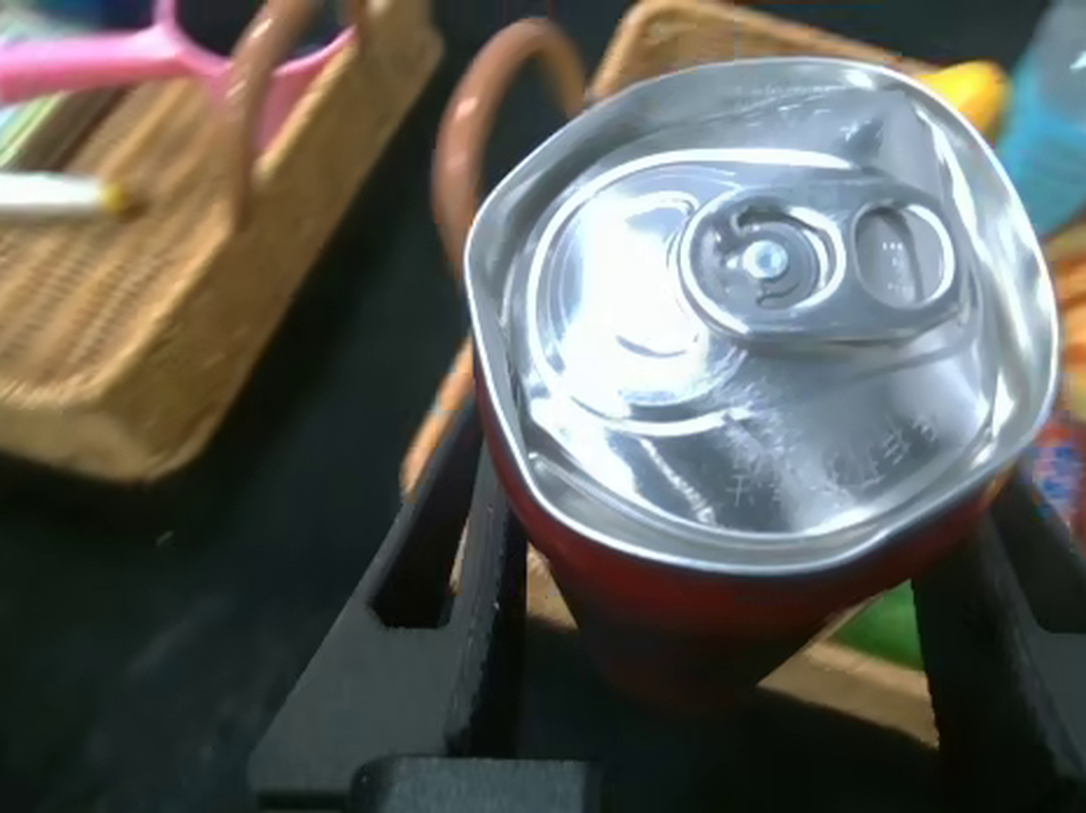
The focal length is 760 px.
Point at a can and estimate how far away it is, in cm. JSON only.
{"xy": [760, 290], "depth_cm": 8.5}
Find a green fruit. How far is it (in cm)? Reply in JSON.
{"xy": [879, 632], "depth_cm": 25.5}
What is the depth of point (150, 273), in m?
0.34
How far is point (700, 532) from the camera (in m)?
0.08
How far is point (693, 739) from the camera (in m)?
0.29
